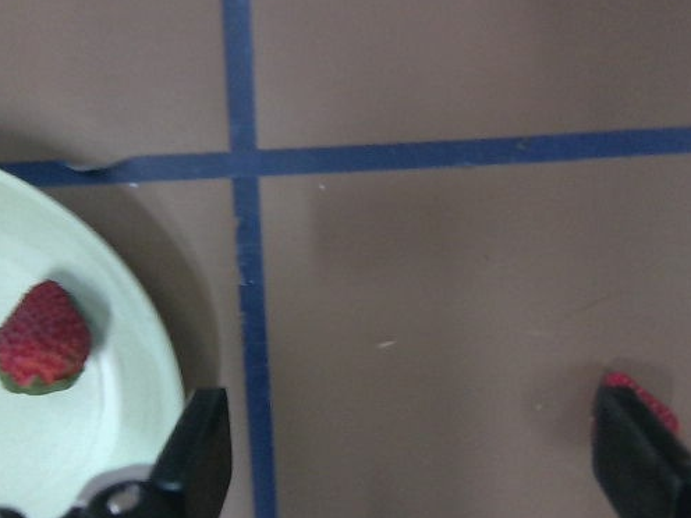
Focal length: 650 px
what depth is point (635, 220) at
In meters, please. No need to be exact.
0.24 m
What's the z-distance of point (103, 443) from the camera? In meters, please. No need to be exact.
0.25 m
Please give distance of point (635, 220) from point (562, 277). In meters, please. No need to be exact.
0.03 m
